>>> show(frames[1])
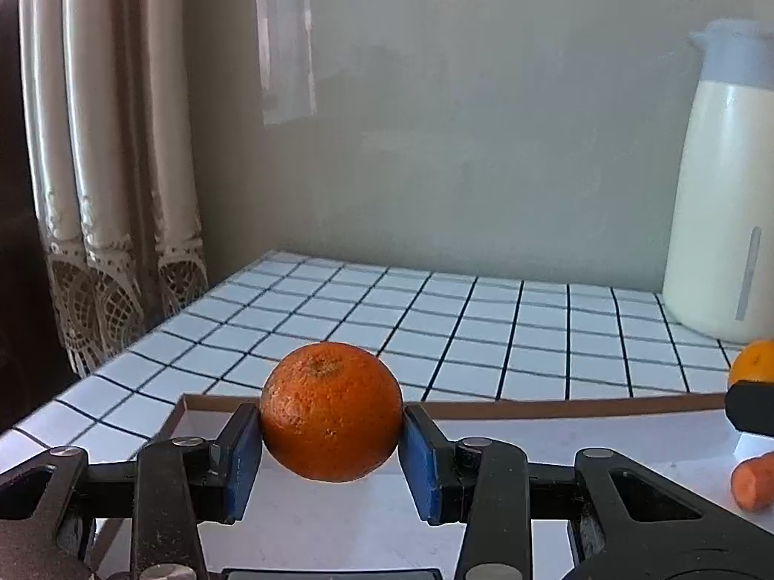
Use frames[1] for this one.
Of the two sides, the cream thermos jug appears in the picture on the right.
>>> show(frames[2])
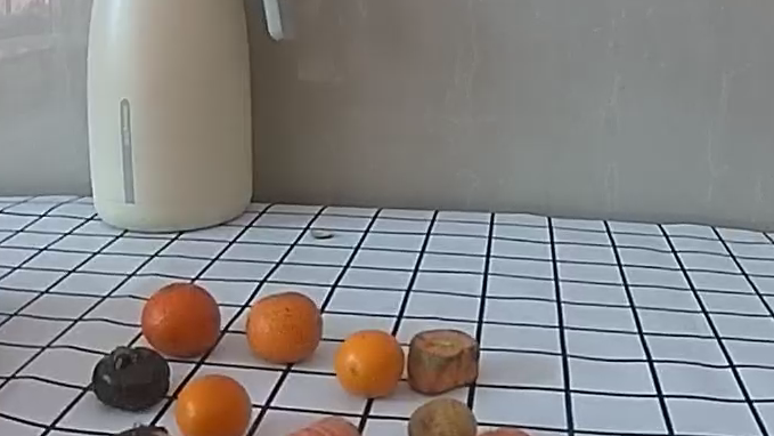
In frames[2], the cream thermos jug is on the left.
